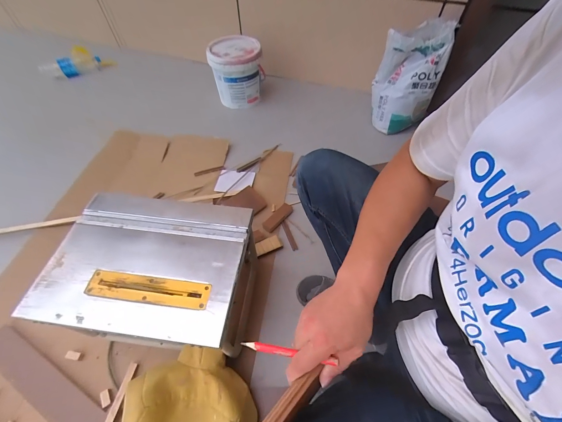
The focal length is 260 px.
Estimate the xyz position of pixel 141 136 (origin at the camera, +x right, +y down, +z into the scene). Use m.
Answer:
(-0.616, -0.330, 1.162)

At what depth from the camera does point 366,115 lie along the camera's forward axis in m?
1.496

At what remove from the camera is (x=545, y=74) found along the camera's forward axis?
0.209 meters

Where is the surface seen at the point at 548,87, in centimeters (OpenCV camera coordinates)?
(20.9, -9.7, 20.6)

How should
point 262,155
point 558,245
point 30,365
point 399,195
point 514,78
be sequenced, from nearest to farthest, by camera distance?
1. point 558,245
2. point 514,78
3. point 399,195
4. point 30,365
5. point 262,155

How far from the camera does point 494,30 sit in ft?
3.305

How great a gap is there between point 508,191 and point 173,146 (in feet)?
3.749

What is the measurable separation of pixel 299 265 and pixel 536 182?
702mm

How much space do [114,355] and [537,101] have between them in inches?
37.68

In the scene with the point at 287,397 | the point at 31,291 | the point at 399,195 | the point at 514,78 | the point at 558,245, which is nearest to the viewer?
the point at 558,245

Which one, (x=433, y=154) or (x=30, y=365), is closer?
(x=433, y=154)

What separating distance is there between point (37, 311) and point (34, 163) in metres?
1.124

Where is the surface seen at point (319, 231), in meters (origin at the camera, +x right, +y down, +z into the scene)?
(0.086, 0.047, 0.590)

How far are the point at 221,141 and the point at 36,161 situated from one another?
909mm

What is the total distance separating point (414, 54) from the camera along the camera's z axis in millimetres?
1076

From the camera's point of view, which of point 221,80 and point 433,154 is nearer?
point 433,154

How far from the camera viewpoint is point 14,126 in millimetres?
1172

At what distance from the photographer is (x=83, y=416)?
2.059ft

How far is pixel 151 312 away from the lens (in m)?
0.496

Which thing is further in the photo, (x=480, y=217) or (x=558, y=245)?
(x=480, y=217)

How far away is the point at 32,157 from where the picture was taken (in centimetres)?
124.9

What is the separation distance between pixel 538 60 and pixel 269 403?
0.766 meters

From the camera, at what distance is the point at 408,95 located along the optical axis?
112.1 centimetres
